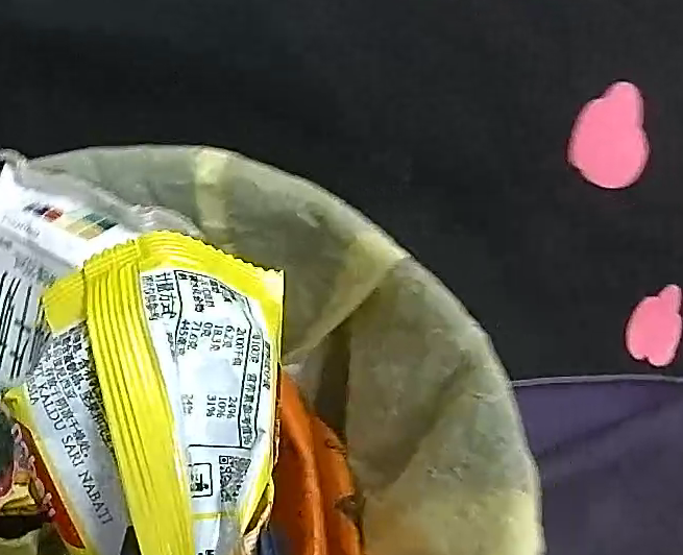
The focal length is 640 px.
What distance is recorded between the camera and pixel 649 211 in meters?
0.387

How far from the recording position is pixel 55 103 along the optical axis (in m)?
0.196

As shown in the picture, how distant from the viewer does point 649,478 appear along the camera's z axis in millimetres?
471

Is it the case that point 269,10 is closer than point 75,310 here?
No

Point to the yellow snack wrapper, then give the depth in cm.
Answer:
(194,417), 11.7 cm

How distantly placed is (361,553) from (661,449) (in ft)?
1.521

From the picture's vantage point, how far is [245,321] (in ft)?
0.446

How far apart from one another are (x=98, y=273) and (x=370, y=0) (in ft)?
0.528

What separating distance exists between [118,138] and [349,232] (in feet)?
0.297

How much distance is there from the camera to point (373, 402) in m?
0.160

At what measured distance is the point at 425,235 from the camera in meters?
0.305

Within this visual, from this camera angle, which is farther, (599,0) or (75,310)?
(599,0)

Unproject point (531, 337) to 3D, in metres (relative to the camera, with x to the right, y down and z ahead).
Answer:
(0.122, 0.034, 0.398)

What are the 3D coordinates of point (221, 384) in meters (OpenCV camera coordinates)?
(-0.023, 0.021, 0.124)

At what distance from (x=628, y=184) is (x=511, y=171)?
0.104 metres

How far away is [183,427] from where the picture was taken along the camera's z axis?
11.4 centimetres

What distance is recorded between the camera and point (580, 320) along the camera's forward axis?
0.411 meters

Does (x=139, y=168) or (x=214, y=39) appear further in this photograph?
(x=214, y=39)
